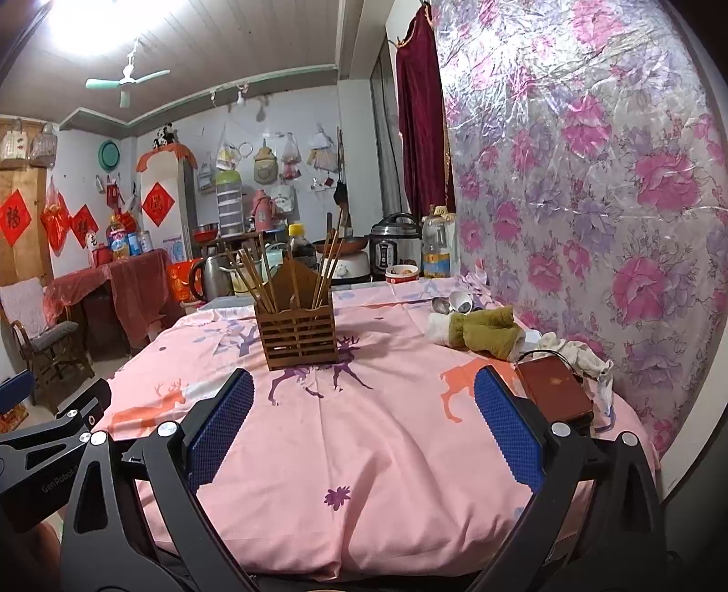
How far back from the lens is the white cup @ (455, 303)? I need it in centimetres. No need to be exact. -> 73 centimetres
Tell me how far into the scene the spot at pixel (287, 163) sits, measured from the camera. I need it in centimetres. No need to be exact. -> 248 centimetres
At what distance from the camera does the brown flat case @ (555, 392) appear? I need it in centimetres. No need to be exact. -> 29 centimetres
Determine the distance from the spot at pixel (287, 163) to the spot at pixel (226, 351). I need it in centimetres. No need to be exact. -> 239 centimetres
